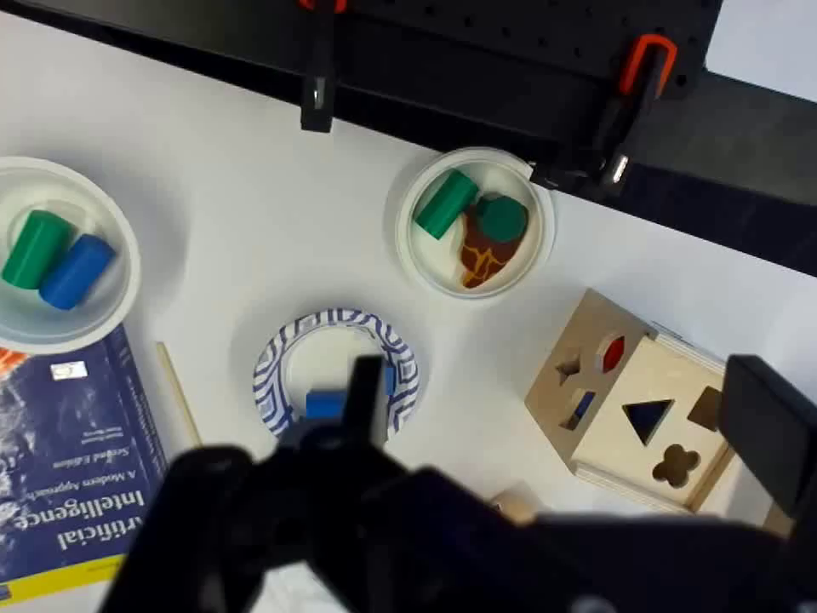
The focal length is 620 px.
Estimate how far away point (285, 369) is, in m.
0.607
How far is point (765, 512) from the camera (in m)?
0.766
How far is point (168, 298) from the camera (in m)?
0.570
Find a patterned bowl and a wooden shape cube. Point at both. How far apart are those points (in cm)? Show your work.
Patterned bowl: pixel (266, 375), depth ~ 57.7 cm
Wooden shape cube: pixel (641, 416), depth ~ 54.2 cm
Gap across the image ~ 33.6 cm
Depth gap = 57.7 - 54.2 = 3.5 cm
Total distance = sqrt(gap across the image**2 + depth gap**2) = sqrt(33.6**2 + 3.5**2) = 33.8 cm
